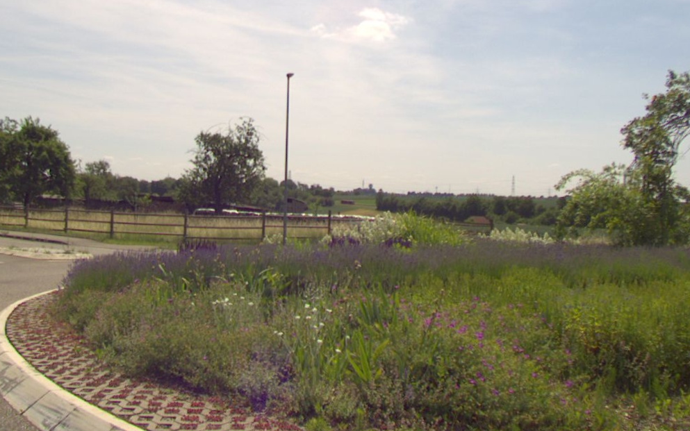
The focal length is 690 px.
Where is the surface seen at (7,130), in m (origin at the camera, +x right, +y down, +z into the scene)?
(-27.47, -6.65, 52.60)

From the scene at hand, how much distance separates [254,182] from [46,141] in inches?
713

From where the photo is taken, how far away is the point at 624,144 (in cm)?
1189

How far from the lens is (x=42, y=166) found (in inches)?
2025

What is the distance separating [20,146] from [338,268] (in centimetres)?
5230

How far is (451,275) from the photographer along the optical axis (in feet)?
23.2

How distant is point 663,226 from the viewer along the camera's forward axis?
1075cm

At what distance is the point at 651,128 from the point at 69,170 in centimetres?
4927

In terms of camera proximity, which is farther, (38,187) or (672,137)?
(38,187)

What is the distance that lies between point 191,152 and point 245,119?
4.88 metres

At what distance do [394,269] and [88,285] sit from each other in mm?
9292

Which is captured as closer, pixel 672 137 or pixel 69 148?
pixel 672 137

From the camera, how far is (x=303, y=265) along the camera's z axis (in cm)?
739

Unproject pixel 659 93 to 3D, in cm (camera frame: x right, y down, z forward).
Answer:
(524, -205, 1272)

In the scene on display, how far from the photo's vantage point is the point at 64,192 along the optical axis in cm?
5335

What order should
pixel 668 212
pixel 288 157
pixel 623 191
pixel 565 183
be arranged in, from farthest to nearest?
pixel 288 157, pixel 565 183, pixel 668 212, pixel 623 191

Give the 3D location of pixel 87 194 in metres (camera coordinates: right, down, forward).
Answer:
(-24.86, -1.85, 64.19)

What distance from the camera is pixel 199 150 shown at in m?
50.2

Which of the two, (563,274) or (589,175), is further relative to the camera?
(589,175)

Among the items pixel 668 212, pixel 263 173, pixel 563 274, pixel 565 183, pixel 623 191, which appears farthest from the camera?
pixel 263 173

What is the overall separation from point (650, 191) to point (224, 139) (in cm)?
4125

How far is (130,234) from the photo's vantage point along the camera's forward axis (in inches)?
1326

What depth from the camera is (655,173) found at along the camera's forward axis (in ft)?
37.2
